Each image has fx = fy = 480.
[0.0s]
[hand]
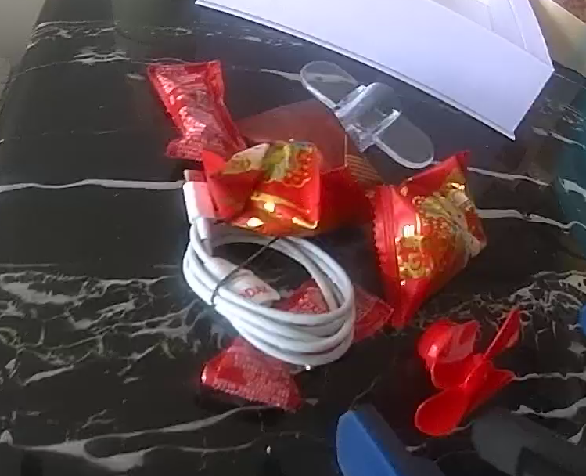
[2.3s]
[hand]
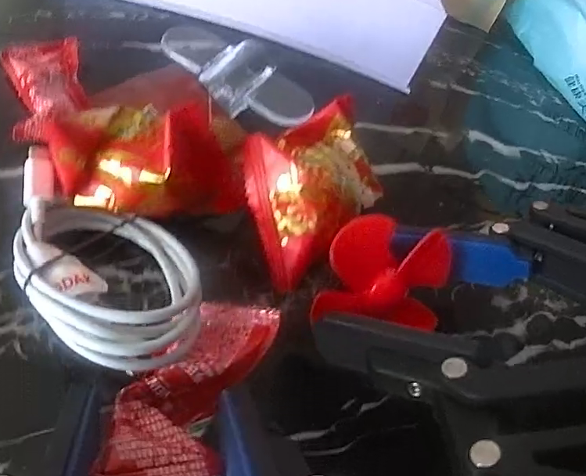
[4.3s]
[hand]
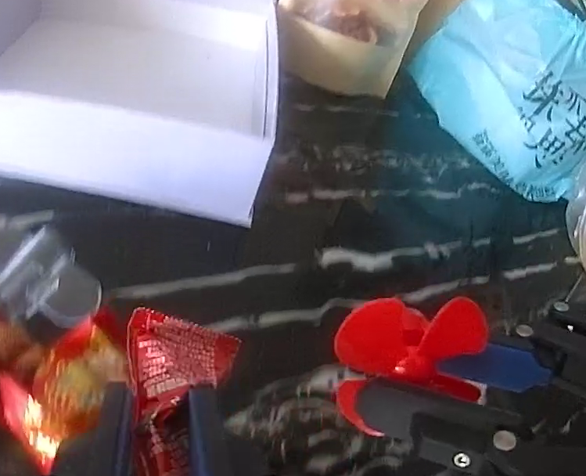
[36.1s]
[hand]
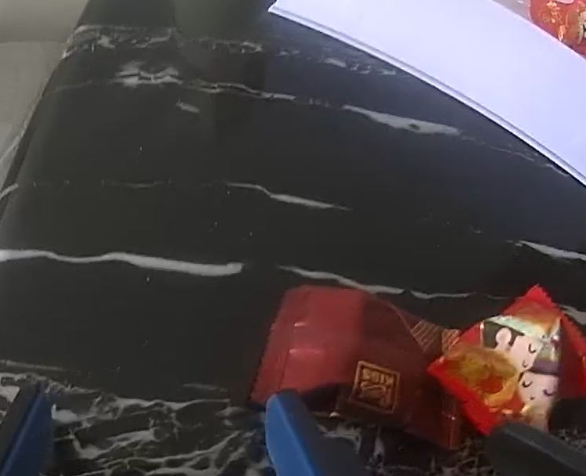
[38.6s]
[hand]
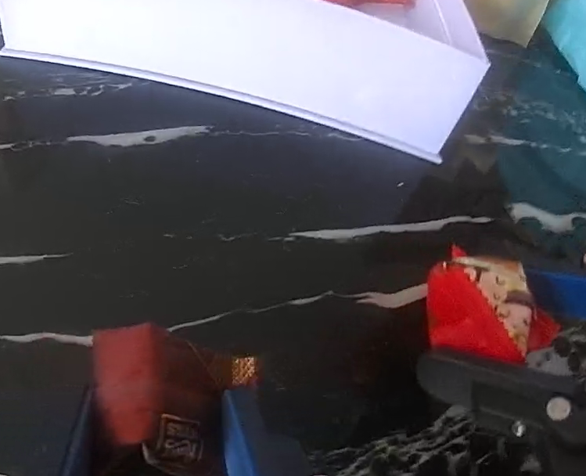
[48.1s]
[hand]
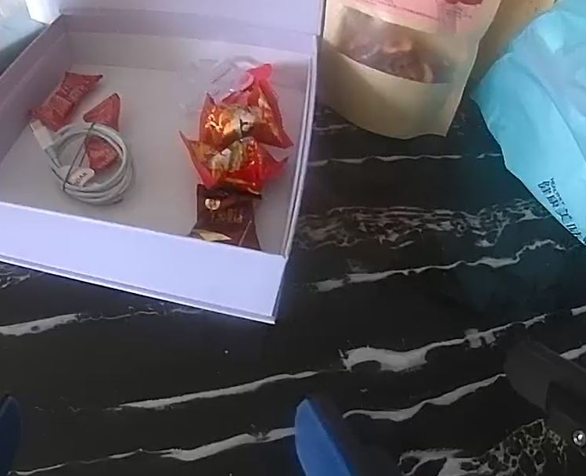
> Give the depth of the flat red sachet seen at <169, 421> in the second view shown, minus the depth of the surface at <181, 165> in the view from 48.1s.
-20 cm.
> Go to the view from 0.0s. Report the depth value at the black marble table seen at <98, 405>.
About 13 cm.
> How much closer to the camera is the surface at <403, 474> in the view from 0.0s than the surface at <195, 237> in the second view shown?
8 cm.
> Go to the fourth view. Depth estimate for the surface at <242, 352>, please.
About 14 cm.
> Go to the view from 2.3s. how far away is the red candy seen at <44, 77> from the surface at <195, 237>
About 10 cm.
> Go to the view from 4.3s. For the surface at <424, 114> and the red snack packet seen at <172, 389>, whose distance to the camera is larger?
The surface at <424, 114>.
